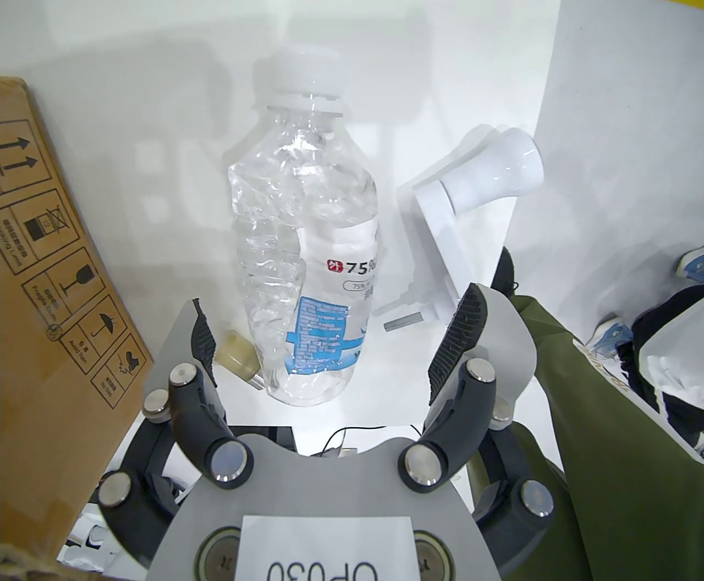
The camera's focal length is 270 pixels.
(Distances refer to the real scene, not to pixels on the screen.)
Query: distance pixel (155, 7) and pixel (460, 140)
Result: 0.159 metres
Query: Need the farther of pixel (613, 360) and pixel (155, 7) from the camera.
Result: pixel (613, 360)
Query: is the camera less than 0.3 metres away from pixel (601, 218)
Answer yes or no.
Result: no
Query: I need the actual distance from pixel (613, 360) to pixel (561, 396), not the on-screen one.
Result: 0.985 metres
